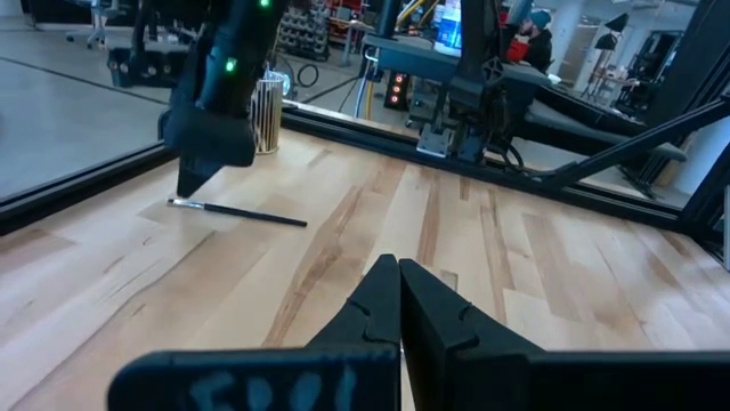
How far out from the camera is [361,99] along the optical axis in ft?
3.598

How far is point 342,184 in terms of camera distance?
486mm

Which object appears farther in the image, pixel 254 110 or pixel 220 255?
pixel 254 110

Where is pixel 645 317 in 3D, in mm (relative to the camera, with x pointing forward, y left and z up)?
(359, -272, -107)

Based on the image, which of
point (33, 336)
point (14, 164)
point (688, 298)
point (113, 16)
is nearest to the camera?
point (33, 336)

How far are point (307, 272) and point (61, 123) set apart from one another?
2.869 meters

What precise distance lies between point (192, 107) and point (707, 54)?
4130mm

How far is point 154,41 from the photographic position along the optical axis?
28.2 cm

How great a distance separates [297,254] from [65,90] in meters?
3.572

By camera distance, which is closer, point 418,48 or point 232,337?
point 232,337

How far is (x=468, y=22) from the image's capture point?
49.5cm

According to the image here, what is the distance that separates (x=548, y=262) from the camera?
418mm

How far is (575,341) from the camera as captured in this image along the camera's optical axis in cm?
31.0

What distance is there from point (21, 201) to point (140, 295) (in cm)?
14.6

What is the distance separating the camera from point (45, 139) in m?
2.122

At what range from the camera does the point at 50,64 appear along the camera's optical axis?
3370 millimetres

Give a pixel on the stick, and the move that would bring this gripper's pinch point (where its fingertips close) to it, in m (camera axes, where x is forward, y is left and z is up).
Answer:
(233,212), offset (0.265, 0.147, 0.015)

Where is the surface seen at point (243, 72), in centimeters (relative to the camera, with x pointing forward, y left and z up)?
(30.6, 10.4, 11.4)
